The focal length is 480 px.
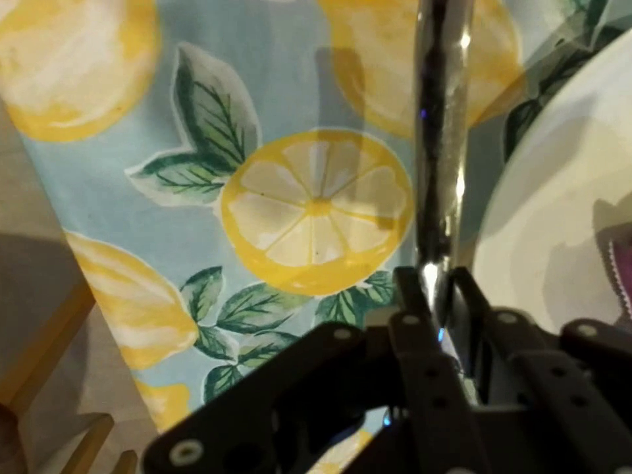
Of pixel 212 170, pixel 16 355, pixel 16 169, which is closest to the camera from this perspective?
pixel 212 170

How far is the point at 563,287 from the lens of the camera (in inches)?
8.21

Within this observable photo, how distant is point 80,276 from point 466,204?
3.420ft

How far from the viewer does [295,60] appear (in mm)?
177

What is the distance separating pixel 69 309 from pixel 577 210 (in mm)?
896

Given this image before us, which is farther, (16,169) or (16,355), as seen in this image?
(16,355)

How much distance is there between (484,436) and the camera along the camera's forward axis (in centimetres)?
8.6

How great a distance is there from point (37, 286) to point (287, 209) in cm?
106.6

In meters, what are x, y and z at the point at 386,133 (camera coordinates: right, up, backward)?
(0.028, 0.041, -0.190)

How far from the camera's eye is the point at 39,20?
6.66 inches

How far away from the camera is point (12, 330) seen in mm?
1126

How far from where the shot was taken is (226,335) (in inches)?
8.89

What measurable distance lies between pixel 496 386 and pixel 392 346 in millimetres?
28

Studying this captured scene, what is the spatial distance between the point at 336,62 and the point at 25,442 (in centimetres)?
76.6

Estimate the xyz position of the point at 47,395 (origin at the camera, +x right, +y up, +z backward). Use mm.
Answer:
(-630, -373, -1181)

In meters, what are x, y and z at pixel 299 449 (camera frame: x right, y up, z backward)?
(-0.003, -0.045, -0.103)

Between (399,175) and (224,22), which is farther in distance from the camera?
(399,175)

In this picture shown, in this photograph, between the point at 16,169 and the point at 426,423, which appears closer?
the point at 426,423

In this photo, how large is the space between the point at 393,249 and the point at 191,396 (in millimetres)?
123

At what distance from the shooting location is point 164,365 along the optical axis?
0.760 feet

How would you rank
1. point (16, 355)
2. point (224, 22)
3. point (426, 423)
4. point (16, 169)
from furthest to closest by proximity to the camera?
point (16, 355) → point (16, 169) → point (224, 22) → point (426, 423)

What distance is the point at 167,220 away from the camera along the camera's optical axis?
0.201 metres

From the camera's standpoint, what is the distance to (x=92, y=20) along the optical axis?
6.67 inches
